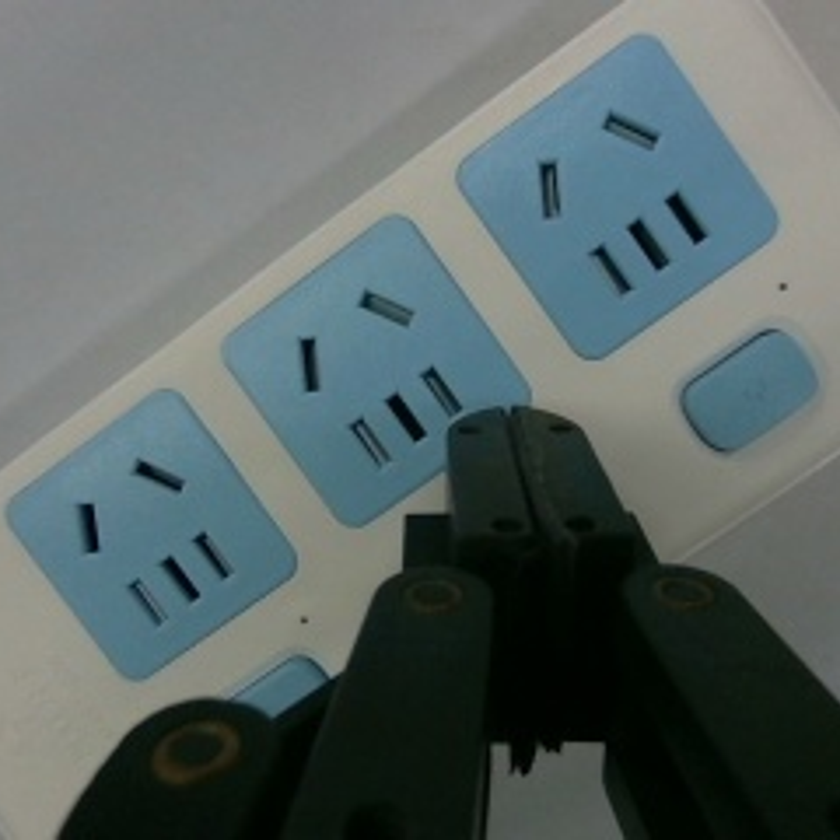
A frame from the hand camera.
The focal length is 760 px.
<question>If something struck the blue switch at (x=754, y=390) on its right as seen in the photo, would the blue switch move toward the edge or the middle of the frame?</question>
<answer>the middle</answer>
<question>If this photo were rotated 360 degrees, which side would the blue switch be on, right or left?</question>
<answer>right</answer>
